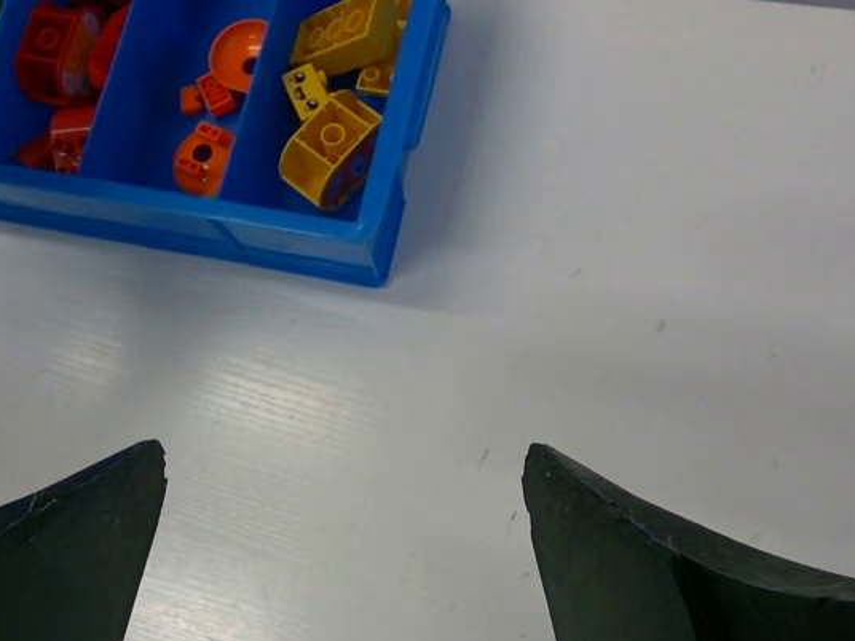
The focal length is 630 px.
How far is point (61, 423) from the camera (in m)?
0.384
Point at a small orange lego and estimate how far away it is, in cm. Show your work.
Pixel: (217, 99)
Opposite edges: (206, 74), (226, 114)
Span in the image = sqrt((226 - 206)^2 + (114 - 74)^2) = 45 px
Real span ≈ 2.9 cm
Depth = focal length * real span / span in the image = 630 * 2.9 / 45 = 40.6 cm
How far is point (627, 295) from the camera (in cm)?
34.7
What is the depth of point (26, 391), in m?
0.391
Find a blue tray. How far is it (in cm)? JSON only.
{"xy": [122, 198], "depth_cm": 30.6}
